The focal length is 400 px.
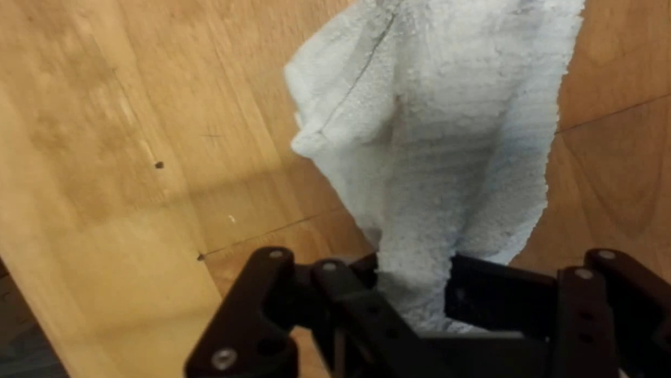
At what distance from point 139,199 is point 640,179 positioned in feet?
0.964

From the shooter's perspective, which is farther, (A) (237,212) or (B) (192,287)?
(B) (192,287)

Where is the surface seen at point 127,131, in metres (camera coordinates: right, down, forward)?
(-0.131, -0.036, 0.254)

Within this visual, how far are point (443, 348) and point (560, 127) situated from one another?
0.162 metres

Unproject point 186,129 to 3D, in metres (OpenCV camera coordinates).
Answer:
(-0.092, -0.036, 0.247)

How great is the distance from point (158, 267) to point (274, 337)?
21.2 cm

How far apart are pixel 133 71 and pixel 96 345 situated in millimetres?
206

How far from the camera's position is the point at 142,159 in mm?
258

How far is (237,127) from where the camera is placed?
0.242 meters

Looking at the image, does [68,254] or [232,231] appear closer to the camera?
[232,231]

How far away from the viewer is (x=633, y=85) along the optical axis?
0.198 m

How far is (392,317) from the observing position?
0.300 feet

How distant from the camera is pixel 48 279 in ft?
0.966

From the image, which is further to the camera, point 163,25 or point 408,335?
point 163,25

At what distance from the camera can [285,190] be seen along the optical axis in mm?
247

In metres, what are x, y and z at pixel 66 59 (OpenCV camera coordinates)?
(-0.165, -0.080, 0.248)

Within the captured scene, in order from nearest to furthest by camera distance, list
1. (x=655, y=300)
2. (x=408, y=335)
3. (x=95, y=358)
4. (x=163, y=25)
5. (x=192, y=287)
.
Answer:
1. (x=408, y=335)
2. (x=655, y=300)
3. (x=163, y=25)
4. (x=192, y=287)
5. (x=95, y=358)

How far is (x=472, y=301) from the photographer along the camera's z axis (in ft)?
0.422

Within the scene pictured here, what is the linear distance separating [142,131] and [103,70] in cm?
4.3

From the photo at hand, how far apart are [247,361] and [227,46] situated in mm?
191

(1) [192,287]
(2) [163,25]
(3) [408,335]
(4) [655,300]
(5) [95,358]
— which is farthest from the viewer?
(5) [95,358]

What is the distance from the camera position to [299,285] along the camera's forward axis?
0.115 meters

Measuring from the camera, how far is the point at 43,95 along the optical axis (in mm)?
257
